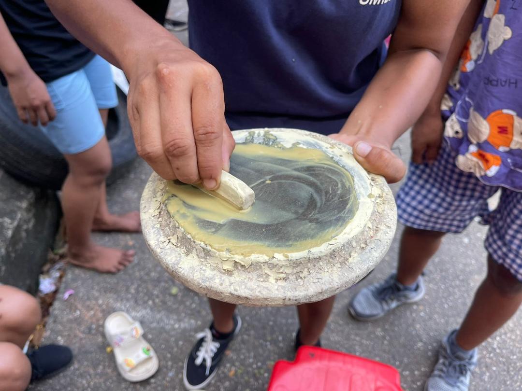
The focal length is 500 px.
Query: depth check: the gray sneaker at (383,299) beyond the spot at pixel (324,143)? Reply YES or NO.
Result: YES
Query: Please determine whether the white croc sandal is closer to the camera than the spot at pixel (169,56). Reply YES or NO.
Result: NO
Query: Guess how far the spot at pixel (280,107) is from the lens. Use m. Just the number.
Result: 1.011
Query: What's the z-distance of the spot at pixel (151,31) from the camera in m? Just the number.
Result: 0.783
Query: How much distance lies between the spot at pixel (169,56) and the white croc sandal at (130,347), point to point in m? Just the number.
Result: 0.827
